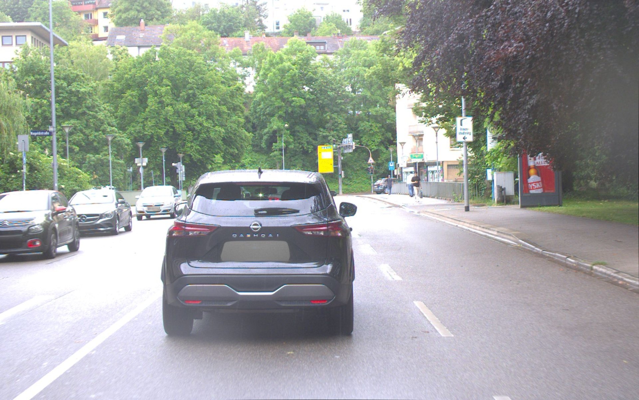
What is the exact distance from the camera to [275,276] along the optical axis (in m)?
10.0

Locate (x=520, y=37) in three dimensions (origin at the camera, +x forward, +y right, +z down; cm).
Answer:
(2270, 404, -313)

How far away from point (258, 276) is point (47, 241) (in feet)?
49.8

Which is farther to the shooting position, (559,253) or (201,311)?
(559,253)

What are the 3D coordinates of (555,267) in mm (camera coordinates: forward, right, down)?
(19314, 4029, 1194)

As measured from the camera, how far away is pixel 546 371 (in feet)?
30.1

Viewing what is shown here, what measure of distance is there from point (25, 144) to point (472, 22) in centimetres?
3334

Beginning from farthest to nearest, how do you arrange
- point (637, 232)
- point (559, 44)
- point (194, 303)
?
point (637, 232)
point (559, 44)
point (194, 303)

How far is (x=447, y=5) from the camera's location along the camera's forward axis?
3087 centimetres

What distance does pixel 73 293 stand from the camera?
612 inches

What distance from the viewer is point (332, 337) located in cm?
1022

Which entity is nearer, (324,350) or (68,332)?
(324,350)

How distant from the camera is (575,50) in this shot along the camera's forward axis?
69.1 feet

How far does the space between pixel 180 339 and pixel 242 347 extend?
0.56 metres

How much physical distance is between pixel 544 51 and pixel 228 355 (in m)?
12.8

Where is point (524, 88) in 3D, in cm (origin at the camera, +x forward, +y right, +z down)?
(2745, 497, -256)

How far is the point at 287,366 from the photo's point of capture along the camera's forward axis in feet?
30.8

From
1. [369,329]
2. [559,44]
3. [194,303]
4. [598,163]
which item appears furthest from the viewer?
[598,163]

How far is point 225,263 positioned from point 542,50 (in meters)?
12.8

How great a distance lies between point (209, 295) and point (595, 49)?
57.3 feet

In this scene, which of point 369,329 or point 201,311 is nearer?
point 201,311

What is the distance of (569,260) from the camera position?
67.7 ft

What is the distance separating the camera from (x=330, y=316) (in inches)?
401
